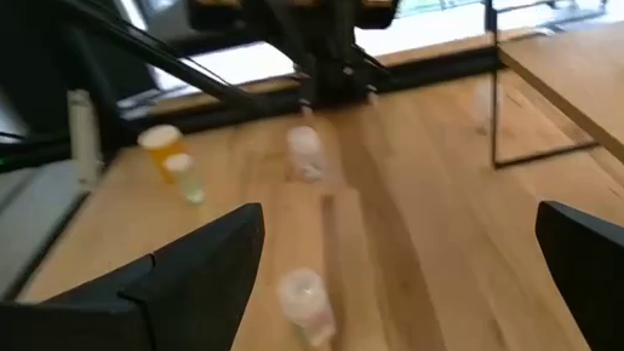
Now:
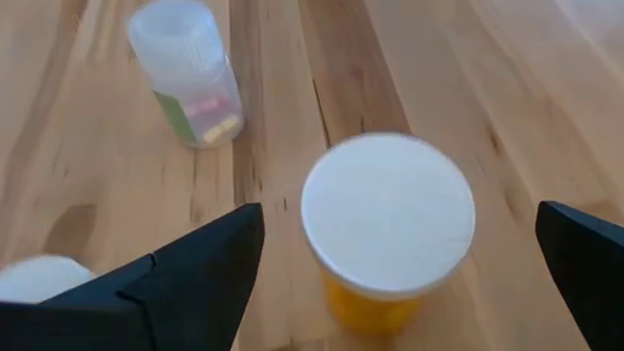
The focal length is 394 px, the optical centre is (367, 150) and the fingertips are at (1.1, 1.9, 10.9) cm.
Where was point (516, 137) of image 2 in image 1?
[516, 332]
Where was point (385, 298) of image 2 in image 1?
out of view
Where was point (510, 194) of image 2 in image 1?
out of view
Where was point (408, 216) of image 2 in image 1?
out of view
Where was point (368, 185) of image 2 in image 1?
out of view
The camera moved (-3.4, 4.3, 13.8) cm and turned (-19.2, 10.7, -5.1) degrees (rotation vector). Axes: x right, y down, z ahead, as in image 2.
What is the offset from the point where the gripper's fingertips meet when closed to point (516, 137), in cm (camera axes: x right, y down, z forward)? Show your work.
Same point in image 1: (516, 332)
Lens distortion: small
With the camera's turn undone = (516, 332) rotated by (19.2, -10.7, 5.1) degrees = (418, 191)
Shift in x = 418 - 516 = -98 px
Pixels from centre = 418 - 367 = 51 px
Depth = (focal length * move right - pixels from centre * move ahead) / shift = (394 * (-3.4) - 51 * 13.8) / (-98) = (-1339.6 - 703.8) / (-98) = -2043.4 / (-98) = 20.9 cm
Right of the camera = (x - centre x) * depth / focal length = (516 - 367) * 20.9 / 394 = 7.9 cm
Down from the camera = (y - centre y) * depth / focal length = (137 - 150) * 20.9 / 394 = -0.7 cm
From the fingertips = (right, down, depth) - fingertips = (7.9, -0.7, 20.9) - (1.1, 1.9, 10.9) = (6.8, -2.6, 10.0) cm
Between the fingers? no
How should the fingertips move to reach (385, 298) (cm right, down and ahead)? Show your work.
Same point in image 1: out of view, so can't triangulate
Depth by eye ~ 9.2 cm
Right of the camera = (x - centre x) * depth / focal length = (385 - 367) * 9.2 / 394 = 0.4 cm
Down from the camera = (y - centre y) * depth / focal length = (298 - 150) * 9.2 / 394 = 3.5 cm
From the fingertips = (right, down, depth) - fingertips = (0.4, 3.5, 9.2) - (1.1, 1.9, 10.9) = (-0.7, 1.6, -1.7) cm
Between the fingers? yes
